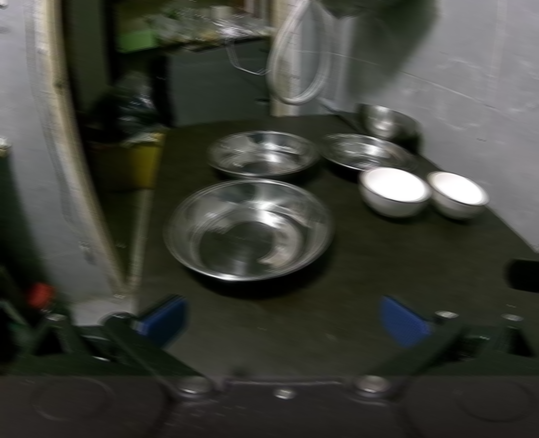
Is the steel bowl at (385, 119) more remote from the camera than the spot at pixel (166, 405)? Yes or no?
Yes.

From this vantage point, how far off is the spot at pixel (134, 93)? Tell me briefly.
It's about 158.9 cm away.

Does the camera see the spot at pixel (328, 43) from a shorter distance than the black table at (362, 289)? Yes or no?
No.

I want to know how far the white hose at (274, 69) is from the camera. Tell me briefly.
Estimated at 71.8 cm.

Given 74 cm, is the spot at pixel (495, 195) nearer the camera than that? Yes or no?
Yes.

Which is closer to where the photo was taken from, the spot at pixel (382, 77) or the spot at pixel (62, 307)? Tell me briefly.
The spot at pixel (382, 77) is closer.

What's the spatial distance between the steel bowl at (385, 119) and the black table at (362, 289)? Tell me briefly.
It comes to 35.1 cm.

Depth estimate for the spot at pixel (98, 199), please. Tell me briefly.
Looks like 101.9 cm.

